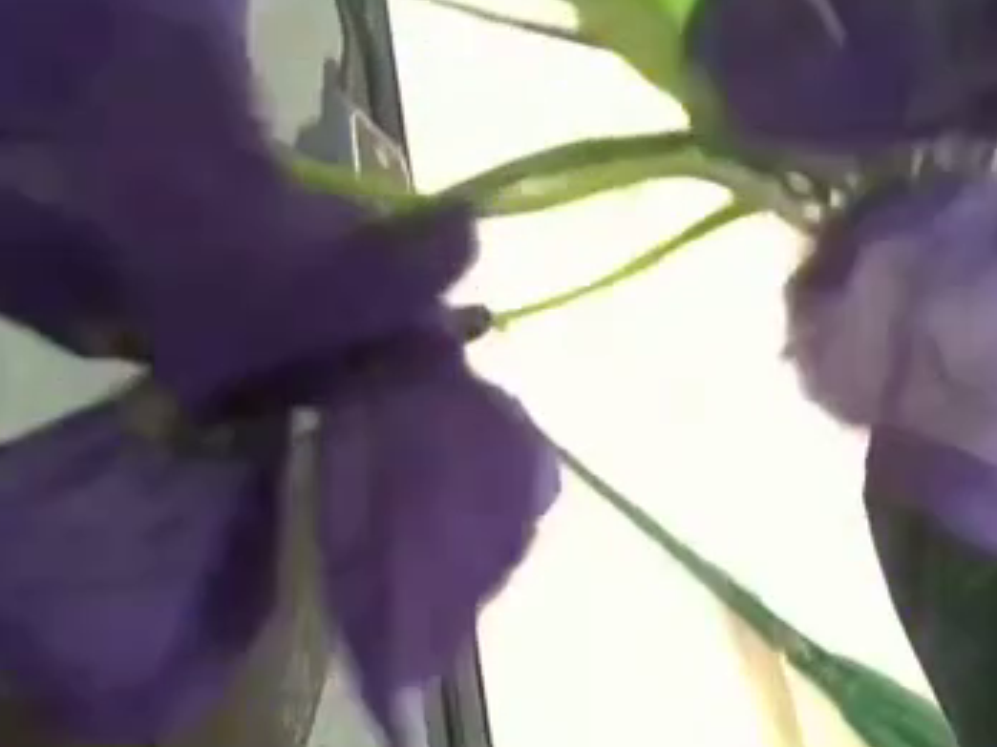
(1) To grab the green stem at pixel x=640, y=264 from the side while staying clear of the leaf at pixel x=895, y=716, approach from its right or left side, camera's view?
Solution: left
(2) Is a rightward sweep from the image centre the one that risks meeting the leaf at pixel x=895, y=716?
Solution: yes
